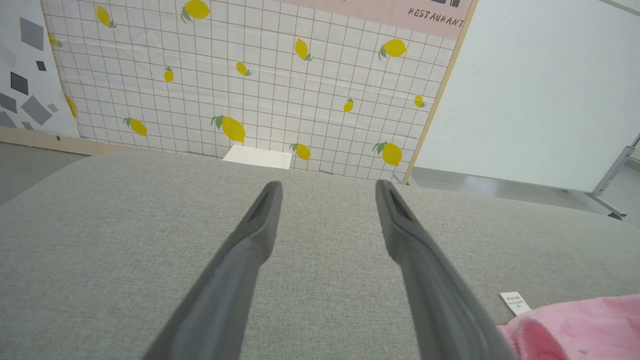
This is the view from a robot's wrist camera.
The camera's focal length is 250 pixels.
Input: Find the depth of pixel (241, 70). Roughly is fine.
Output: approximately 78 centimetres
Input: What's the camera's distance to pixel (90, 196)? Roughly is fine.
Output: approximately 29 centimetres
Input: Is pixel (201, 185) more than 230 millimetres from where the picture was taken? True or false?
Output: true
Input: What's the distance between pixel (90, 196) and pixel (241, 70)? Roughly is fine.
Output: approximately 60 centimetres
